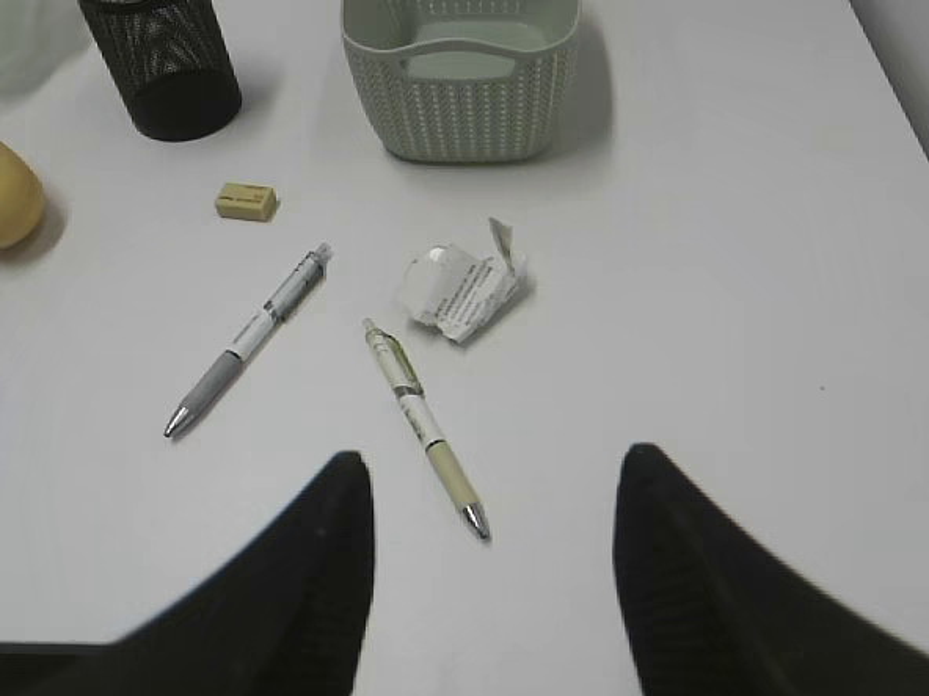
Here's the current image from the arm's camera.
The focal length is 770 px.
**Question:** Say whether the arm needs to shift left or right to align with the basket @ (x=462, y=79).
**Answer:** left

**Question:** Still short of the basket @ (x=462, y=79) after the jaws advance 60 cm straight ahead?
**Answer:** No

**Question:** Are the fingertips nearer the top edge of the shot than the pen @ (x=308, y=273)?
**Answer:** No

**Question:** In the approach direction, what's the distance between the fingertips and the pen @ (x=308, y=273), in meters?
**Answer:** 0.332

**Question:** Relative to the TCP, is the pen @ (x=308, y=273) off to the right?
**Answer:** No

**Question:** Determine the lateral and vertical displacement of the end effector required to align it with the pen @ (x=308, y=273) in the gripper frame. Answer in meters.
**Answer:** left: 0.105; down: 0.074

